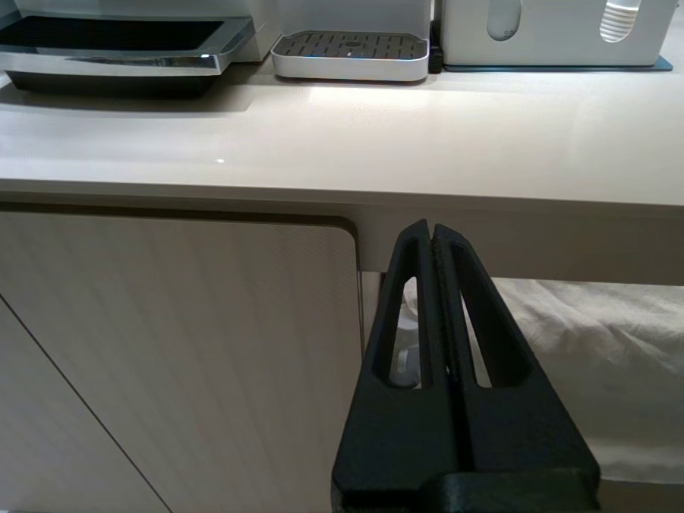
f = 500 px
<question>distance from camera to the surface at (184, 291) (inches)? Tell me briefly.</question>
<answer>21.2 inches or so.</answer>
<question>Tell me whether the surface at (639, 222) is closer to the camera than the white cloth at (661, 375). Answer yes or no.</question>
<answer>yes</answer>
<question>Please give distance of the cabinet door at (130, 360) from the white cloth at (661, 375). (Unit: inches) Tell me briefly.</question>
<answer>About 29.3 inches, straight-line.</answer>
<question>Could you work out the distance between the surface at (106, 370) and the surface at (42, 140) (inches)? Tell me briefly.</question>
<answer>About 12.1 inches, straight-line.</answer>
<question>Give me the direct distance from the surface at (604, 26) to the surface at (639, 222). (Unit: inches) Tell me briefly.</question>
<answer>Best guess: 12.5 inches.</answer>
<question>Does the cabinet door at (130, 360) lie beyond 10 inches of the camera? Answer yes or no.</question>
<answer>yes</answer>
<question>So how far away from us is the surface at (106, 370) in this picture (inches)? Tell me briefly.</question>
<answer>26.5 inches from the camera.</answer>
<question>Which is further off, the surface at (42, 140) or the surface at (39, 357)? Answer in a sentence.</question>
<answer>The surface at (39, 357) is more distant.</answer>
